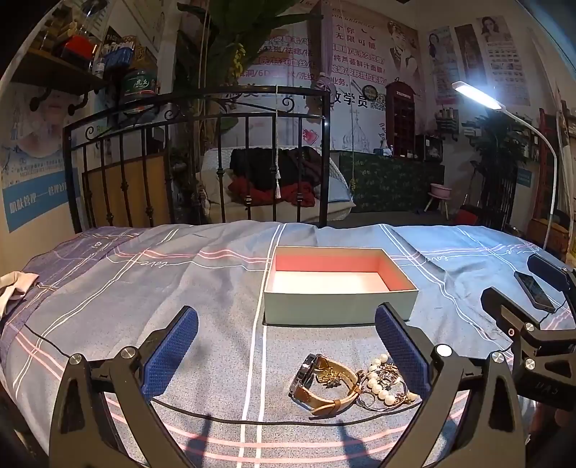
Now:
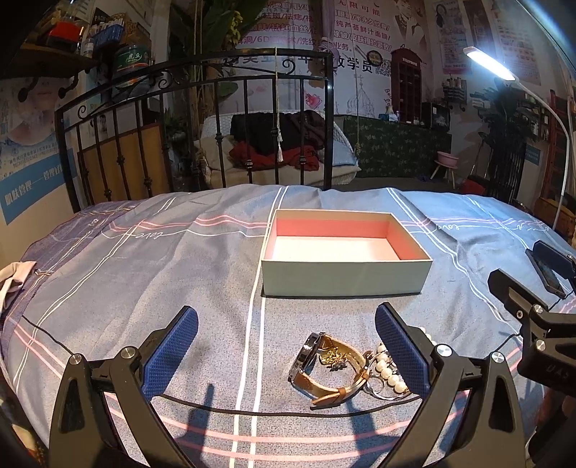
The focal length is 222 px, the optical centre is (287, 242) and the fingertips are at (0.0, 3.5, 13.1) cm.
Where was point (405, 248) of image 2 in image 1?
[394, 280]
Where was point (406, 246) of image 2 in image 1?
[395, 278]
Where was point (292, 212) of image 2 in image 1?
[290, 248]
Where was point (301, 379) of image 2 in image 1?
[301, 392]
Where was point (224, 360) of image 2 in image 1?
[230, 378]
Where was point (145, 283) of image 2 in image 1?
[153, 308]
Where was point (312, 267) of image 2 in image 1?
[309, 298]
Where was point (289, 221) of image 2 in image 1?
[287, 257]
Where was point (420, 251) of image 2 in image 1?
[408, 282]
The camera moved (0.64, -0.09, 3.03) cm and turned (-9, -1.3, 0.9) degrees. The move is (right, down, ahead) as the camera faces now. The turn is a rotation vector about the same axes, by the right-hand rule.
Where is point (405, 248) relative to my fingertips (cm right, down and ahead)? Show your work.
Same point in image 1: (394, 280)
Lens distortion: too large to triangulate
Depth by eye ~ 29.1 cm
Right of the camera ~ 17.2 cm
Down from the camera ~ 0.9 cm
Offset = (right, down, depth) - fingertips = (17.2, 0.9, 29.1) - (0.0, 3.5, 13.1) = (17.2, -2.6, 16.0) cm
Would closing now pinch that exact spot? no
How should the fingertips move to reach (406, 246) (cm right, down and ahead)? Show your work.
Same point in image 1: (395, 278)
Lens distortion: too large to triangulate
Depth by eye ~ 28.8 cm
Right of the camera ~ 17.1 cm
Down from the camera ~ 0.5 cm
Offset = (right, down, depth) - fingertips = (17.1, 0.5, 28.8) - (0.0, 3.5, 13.1) = (17.1, -3.0, 15.7) cm
Would closing now pinch that exact spot? no
